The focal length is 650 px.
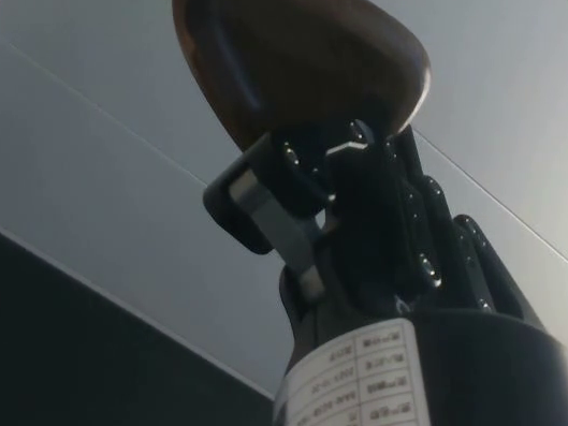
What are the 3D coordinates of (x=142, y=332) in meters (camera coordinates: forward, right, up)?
(1.588, -0.342, -0.288)

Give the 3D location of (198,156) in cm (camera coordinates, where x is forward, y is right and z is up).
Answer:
(136.2, -17.9, 11.9)

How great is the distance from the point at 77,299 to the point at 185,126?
1.656ft

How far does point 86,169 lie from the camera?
1395 millimetres

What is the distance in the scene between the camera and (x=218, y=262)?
1509 mm

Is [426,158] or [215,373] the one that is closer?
[426,158]

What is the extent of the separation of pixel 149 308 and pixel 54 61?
62.2 cm

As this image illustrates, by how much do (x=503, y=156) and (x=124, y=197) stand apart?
805 millimetres

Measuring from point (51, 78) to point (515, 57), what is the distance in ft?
2.916

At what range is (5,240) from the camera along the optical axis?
1473mm

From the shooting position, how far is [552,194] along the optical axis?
1.378 meters

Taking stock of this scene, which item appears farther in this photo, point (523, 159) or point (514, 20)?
point (523, 159)

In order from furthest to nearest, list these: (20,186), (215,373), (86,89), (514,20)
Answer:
(215,373) → (20,186) → (86,89) → (514,20)

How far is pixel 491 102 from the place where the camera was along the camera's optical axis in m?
1.270

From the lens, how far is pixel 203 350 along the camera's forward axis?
1.656m

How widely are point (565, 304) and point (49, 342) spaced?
3.877 feet

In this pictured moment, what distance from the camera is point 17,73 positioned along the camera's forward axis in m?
1.290

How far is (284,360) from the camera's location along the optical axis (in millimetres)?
1667

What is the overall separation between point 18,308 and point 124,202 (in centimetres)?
32.2

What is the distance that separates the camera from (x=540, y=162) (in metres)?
1.336

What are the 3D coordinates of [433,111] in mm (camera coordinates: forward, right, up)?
(1287, 294, 201)

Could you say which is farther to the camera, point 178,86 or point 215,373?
point 215,373

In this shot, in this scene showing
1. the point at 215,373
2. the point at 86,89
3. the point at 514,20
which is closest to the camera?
the point at 514,20
